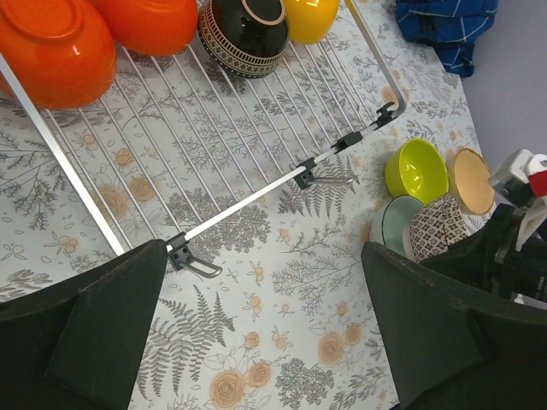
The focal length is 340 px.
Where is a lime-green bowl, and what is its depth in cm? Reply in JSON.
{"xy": [416, 172], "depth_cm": 56.4}
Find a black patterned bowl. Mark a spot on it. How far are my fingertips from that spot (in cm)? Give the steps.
Where the fingertips would meet: at (263, 248), depth ≈ 14.9 cm
Black patterned bowl: at (244, 33), depth ≈ 35.6 cm
Forward = object depth - fingertip depth = 35.6 - 14.9 = 20.7 cm
Right of the fingertips ≈ -2.3 cm
Down from the fingertips ≈ -20.4 cm
Total distance = √(forward² + right² + down²) = √(20.7² + (-2.3)² + (-20.4)²) = 29.2 cm
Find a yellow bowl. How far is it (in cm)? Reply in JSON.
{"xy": [310, 17], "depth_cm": 42.2}
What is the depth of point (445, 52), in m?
0.683
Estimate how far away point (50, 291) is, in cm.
8.8
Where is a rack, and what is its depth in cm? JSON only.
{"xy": [206, 147], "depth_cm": 40.1}
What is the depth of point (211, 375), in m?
0.361
